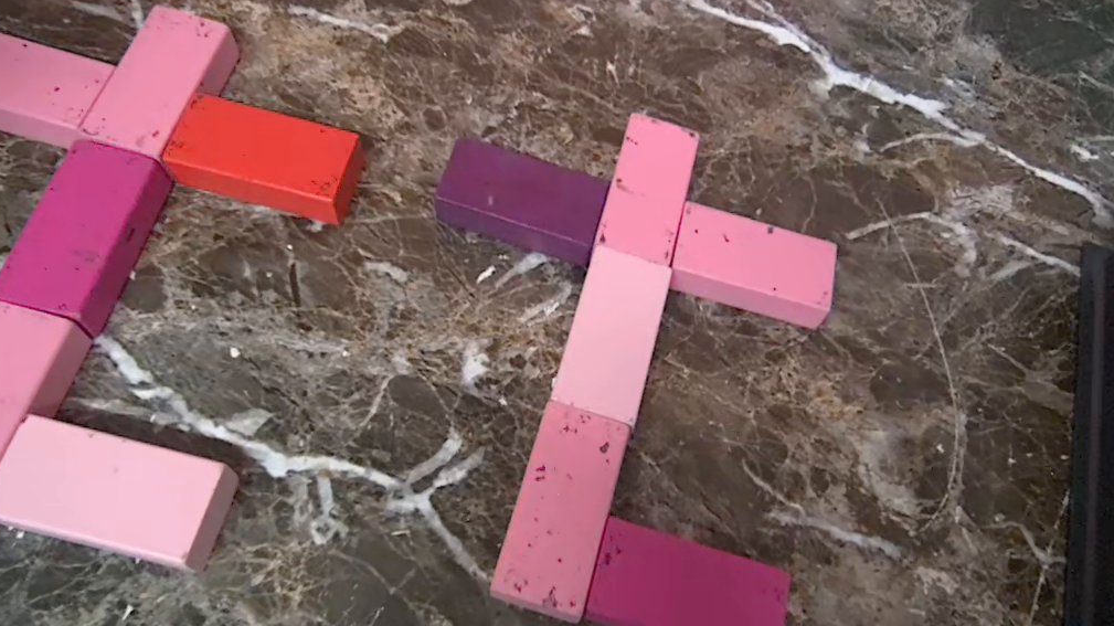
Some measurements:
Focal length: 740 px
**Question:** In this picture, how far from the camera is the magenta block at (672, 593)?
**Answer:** 9.0 in

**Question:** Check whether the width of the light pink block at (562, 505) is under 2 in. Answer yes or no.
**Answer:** yes

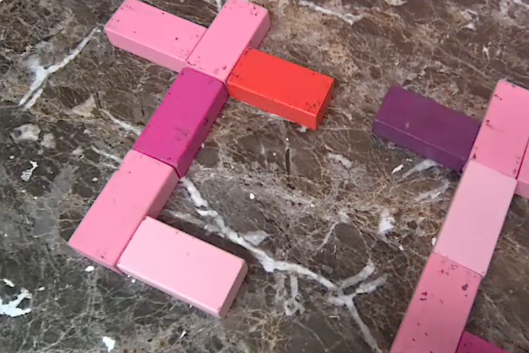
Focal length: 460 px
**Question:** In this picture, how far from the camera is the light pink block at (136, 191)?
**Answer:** 9.8 in

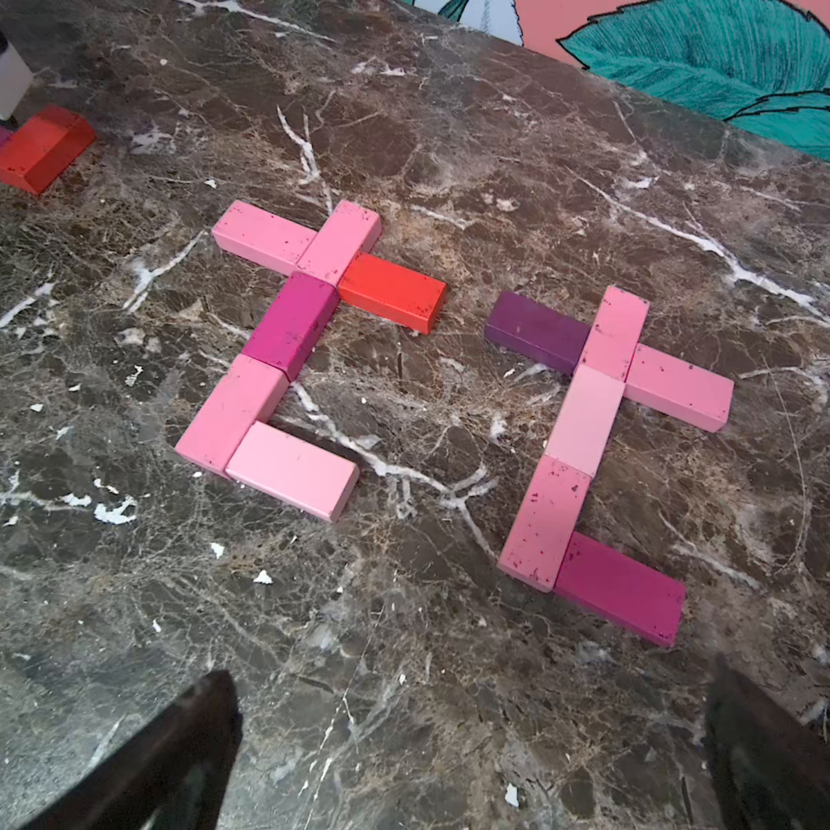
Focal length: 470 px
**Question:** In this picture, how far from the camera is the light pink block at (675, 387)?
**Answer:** 10.8 in

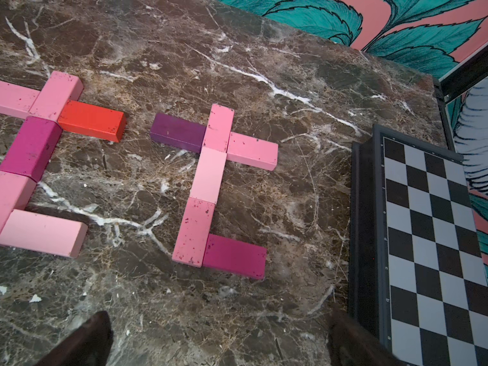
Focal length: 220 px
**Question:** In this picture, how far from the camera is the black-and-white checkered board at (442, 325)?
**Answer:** 7.8 in

